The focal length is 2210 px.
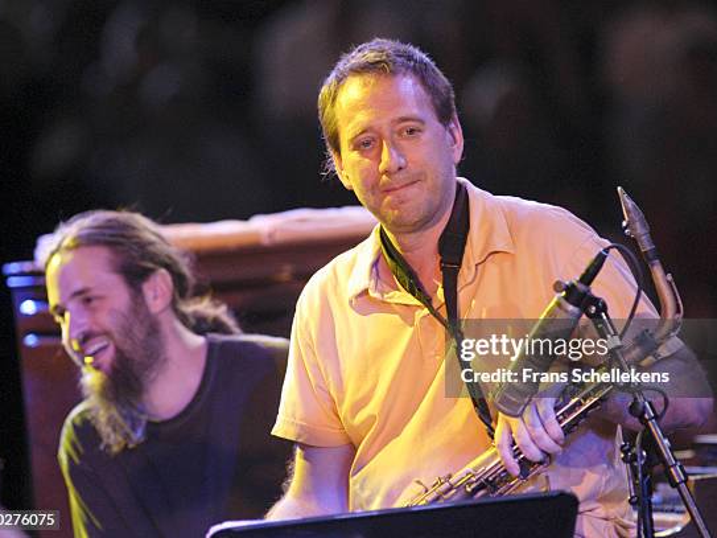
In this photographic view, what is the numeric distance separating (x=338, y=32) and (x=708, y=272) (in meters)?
1.69

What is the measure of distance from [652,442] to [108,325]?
372 centimetres

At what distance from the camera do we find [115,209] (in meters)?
8.62

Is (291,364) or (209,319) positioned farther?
(209,319)

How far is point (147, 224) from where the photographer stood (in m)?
8.48

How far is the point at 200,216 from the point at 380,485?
259 cm

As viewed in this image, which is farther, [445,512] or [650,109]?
[650,109]

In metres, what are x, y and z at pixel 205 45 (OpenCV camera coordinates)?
(-0.63, -0.92, 9.07)

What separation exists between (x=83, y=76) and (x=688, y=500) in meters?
5.15

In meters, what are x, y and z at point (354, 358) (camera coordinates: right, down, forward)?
(-0.01, 0.26, 6.47)

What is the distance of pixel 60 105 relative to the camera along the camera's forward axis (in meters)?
9.45

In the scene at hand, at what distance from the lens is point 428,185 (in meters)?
6.11

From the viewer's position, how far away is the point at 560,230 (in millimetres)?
6059

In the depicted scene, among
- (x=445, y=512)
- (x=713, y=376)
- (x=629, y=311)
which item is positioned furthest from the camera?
(x=713, y=376)

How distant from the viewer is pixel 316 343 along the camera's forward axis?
21.6ft

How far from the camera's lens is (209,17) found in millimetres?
9168

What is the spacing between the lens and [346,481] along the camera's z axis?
21.5 feet

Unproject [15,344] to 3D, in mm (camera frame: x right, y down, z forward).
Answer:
(-1394, 306, 8978)

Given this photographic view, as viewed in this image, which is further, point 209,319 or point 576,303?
point 209,319

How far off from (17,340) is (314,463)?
7.25ft

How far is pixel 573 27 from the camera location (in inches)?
330

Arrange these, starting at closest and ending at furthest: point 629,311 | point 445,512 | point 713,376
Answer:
point 445,512 → point 629,311 → point 713,376

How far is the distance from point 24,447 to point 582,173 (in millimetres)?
2517
